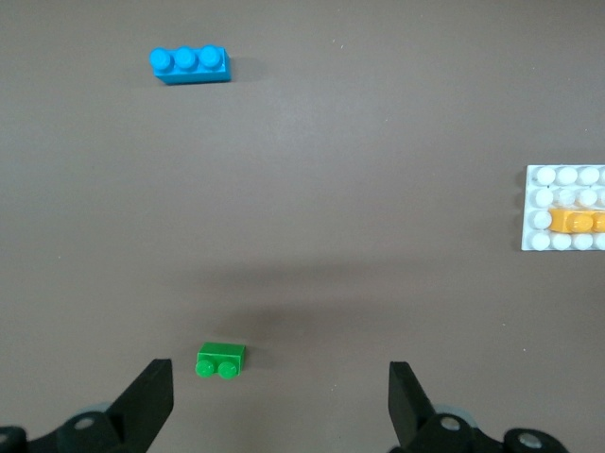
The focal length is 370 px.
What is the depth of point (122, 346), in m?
0.562
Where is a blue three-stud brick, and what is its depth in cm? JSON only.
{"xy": [185, 65], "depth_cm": 46.1}
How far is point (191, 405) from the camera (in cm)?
57.7
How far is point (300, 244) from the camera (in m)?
0.544
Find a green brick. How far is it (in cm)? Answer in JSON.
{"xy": [217, 358], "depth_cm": 52.6}
